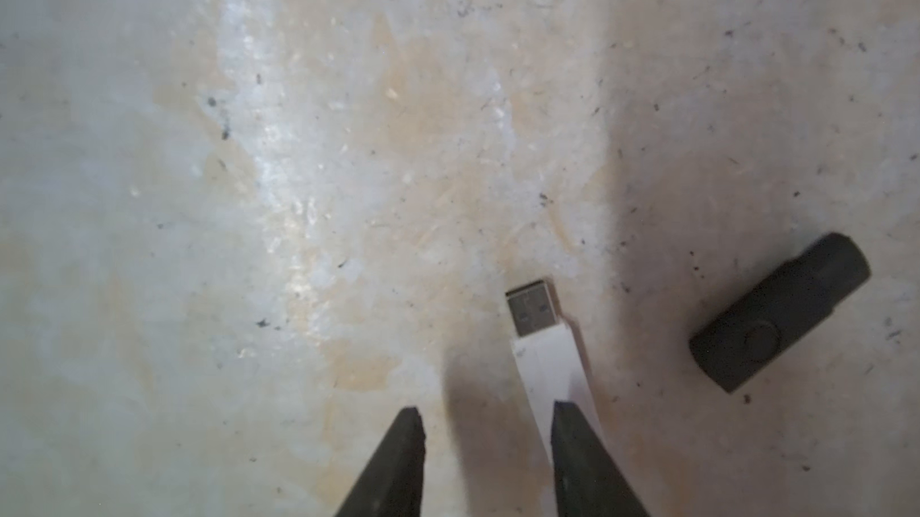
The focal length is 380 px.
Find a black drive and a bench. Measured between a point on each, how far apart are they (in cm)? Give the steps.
Black drive: pixel (779, 309), depth: about 11.0 cm
Bench: pixel (229, 181), depth: about 10.1 cm
Difference in the image plane: about 15.6 cm
Depth difference = 11.0 - 10.1 = 0.9 cm
Total distance = sqrt(difference in the image plane^2 + depth difference^2) = sqrt(15.6^2 + 0.9^2) = 15.6 cm
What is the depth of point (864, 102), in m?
0.11
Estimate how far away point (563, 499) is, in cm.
8.6
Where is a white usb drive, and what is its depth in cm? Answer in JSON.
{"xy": [548, 363], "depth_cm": 11.1}
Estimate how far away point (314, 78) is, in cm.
9.9
